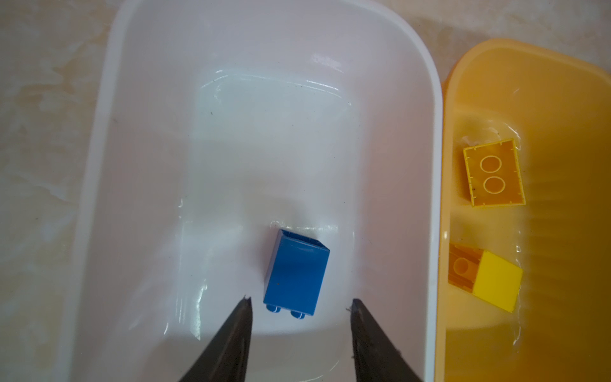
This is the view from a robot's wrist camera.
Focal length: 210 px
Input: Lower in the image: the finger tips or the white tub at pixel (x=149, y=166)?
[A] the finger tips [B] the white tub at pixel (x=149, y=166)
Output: A
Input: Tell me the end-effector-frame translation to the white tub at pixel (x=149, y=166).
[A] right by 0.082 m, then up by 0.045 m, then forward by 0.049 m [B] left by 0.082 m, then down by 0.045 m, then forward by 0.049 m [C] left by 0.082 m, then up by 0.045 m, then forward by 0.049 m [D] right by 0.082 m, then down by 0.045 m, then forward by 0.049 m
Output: C
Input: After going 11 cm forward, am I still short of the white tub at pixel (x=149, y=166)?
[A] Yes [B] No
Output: B
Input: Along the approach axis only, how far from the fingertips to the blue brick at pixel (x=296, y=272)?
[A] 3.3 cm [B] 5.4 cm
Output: A
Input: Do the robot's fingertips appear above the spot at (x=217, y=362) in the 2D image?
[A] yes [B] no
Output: A
